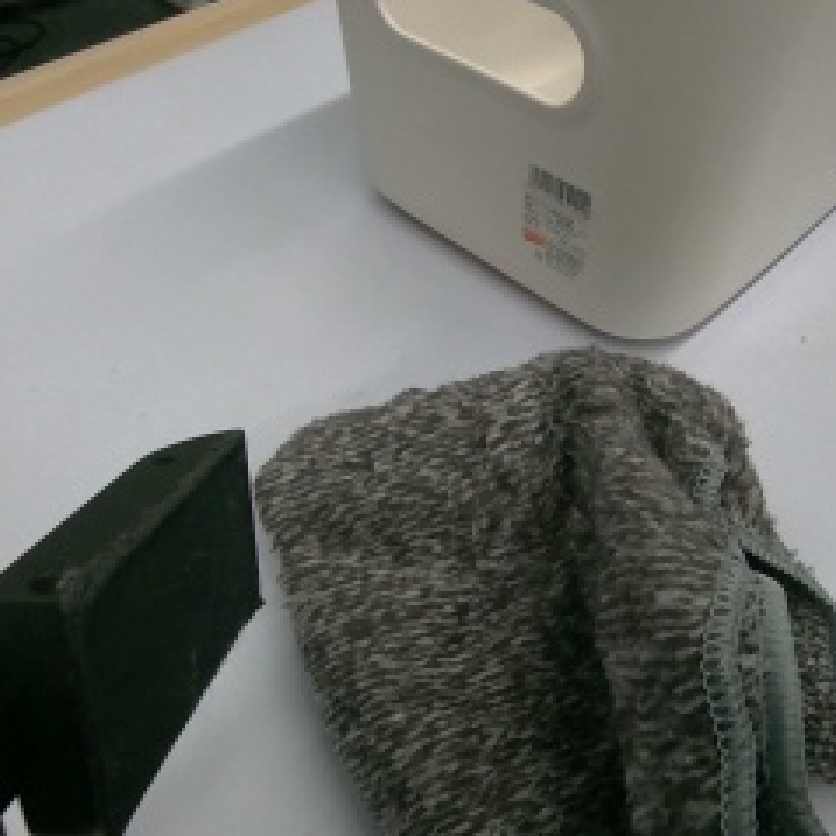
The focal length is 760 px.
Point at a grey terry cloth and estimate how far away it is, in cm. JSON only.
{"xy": [508, 655], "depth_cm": 17.3}
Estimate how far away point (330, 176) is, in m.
0.346
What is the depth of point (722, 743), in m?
0.109
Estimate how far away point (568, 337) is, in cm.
28.5
